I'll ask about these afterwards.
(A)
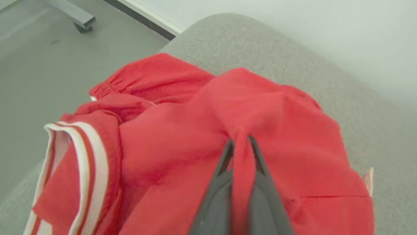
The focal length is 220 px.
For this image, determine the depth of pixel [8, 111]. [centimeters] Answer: ~58.0 cm.
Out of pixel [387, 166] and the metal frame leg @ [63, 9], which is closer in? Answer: Pixel [387, 166].
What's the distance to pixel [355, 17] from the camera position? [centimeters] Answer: ~35.5 cm.
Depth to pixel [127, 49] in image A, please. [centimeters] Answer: ~71.8 cm.
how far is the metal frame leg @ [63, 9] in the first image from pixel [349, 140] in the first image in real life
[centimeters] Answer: ~82.9 cm.
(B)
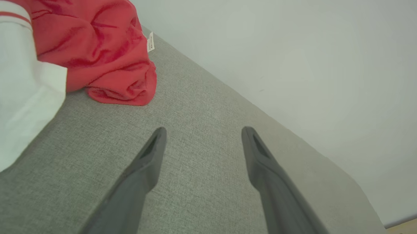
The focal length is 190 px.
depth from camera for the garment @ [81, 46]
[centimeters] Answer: ~18.3 cm.
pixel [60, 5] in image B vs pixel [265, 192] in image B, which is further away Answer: Pixel [60, 5] in image B.
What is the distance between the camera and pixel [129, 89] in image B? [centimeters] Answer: ~21.2 cm.
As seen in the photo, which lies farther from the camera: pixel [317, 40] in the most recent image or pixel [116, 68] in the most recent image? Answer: Pixel [317, 40] in the most recent image.
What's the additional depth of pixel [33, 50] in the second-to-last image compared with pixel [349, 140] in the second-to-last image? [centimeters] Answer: ~42.2 cm.
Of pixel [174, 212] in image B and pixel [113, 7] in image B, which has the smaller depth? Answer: Pixel [174, 212] in image B.
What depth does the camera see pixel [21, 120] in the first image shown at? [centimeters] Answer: ~57.3 cm.
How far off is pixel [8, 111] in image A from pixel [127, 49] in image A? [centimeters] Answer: ~34.0 cm.
